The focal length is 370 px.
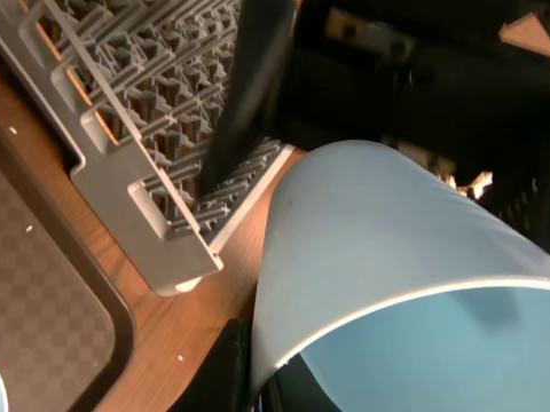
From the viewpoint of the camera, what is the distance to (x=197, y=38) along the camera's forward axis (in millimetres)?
532

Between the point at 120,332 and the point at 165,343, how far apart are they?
0.063 metres

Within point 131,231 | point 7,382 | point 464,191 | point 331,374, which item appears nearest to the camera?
point 331,374

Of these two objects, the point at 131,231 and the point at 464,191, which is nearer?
the point at 464,191

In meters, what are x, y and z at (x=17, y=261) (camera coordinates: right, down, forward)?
(-0.209, 0.045, 0.286)

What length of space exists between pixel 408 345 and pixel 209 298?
1.230 feet

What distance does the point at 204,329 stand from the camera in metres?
0.446

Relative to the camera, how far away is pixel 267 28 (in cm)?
12.5

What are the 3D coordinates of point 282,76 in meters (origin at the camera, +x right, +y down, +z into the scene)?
(0.003, -0.054, 0.155)

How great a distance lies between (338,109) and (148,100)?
13.18 inches

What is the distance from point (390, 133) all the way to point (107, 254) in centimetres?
30.1

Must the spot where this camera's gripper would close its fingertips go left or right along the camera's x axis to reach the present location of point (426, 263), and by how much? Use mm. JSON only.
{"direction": "right", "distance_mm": 32}

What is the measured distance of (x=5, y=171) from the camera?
0.292 m

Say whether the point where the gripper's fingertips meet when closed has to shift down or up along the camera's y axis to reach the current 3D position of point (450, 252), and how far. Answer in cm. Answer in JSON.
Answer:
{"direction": "up", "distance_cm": 2.6}

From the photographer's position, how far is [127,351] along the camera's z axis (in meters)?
0.340

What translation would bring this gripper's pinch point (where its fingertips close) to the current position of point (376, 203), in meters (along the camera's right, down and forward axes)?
(0.030, -0.035, -0.011)

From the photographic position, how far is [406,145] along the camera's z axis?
0.536 ft

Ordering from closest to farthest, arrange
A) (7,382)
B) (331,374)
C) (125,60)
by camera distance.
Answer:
(331,374), (7,382), (125,60)

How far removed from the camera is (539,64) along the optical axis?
0.137m

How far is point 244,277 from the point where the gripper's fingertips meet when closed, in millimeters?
445

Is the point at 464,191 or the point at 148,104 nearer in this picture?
the point at 464,191

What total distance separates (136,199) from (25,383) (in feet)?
0.555

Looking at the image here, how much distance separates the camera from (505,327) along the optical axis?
0.100 meters

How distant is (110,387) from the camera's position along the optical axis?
1.040ft

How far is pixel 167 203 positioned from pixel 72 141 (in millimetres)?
99

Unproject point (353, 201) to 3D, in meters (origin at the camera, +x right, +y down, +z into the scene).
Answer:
(0.018, -0.001, 0.088)

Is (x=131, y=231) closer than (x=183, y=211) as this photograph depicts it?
No
